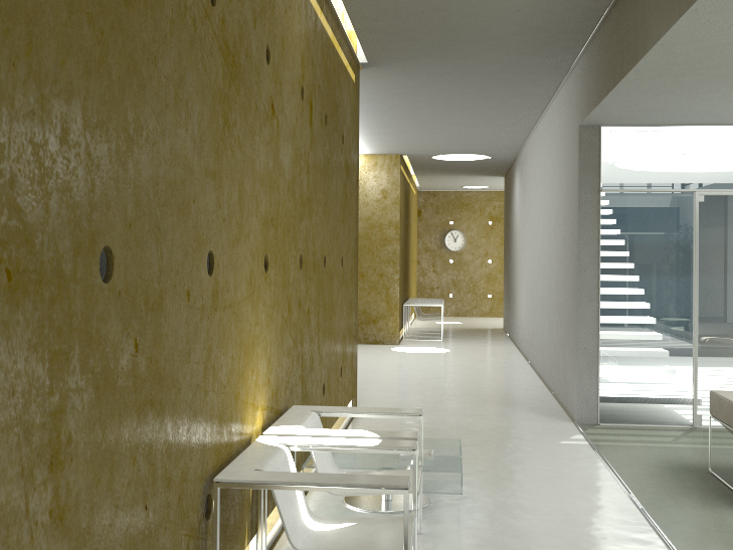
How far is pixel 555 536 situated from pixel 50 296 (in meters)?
3.57

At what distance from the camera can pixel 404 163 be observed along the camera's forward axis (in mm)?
16791

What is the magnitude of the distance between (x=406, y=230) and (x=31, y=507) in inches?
631

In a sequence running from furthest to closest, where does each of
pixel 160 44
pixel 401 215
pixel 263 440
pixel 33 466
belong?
1. pixel 401 215
2. pixel 263 440
3. pixel 160 44
4. pixel 33 466

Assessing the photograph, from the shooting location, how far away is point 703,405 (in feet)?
26.2

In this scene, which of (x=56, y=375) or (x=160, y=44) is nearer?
(x=56, y=375)

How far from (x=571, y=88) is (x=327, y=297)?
3679 mm

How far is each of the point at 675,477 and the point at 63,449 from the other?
506cm

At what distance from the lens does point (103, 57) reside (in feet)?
7.37

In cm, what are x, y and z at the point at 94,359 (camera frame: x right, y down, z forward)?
(-68, 21, 222)

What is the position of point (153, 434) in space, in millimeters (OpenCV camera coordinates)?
(-639, 479, 2676)

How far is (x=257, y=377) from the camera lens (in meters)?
4.13

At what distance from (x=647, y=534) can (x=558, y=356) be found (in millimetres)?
4709

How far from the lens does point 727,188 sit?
7.97 m

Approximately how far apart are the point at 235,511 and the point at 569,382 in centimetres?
549

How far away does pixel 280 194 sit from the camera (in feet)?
15.1

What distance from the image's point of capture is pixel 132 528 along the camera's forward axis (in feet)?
8.23

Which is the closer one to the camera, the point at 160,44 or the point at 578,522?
the point at 160,44

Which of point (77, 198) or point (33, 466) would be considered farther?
point (77, 198)

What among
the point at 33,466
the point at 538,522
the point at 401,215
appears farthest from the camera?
the point at 401,215

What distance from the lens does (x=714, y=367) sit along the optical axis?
796 centimetres

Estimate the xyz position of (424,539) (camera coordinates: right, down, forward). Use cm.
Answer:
(31, 139, 472)

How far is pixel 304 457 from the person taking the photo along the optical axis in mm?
5468
